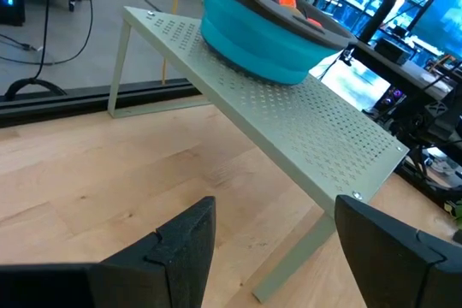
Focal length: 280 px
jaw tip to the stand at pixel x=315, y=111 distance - 0.222 metres.
